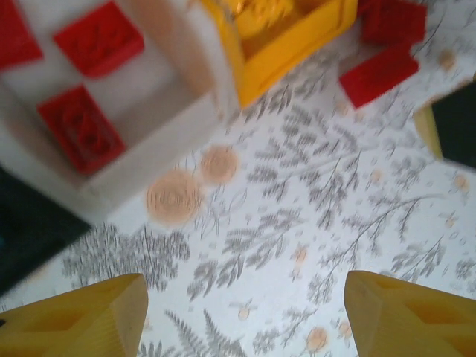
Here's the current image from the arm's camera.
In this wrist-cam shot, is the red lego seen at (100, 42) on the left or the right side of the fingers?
left

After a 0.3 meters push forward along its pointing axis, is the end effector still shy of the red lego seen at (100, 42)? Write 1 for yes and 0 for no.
0

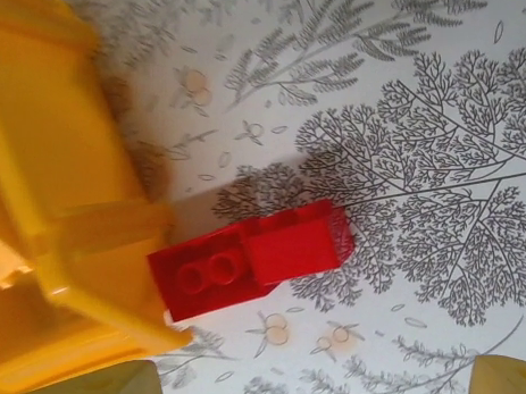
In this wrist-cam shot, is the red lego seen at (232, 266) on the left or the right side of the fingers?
left

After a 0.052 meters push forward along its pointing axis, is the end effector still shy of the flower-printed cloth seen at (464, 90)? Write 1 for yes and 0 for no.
1

